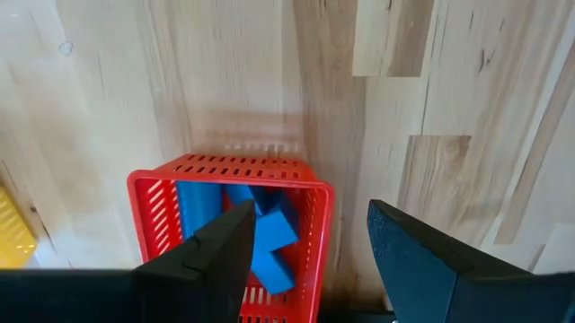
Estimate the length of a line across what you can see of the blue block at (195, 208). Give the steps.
Real size ≈ 2.8 cm
Endpoints: (180, 210), (222, 205)
Size in the image = sqrt((222 - 180)^2 + (210 - 205)^2) = 42 px
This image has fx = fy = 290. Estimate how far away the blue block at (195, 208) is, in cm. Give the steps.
Distance = focal length * real size / size in the image = 290 * 2.8 / 42 = 19.3 cm
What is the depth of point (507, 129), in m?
0.209
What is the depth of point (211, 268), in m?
0.061
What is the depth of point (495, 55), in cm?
18.7
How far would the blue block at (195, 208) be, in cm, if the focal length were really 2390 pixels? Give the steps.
Distance = focal length * real size / size in the image = 2390 * 2.8 / 42 = 159.3 cm
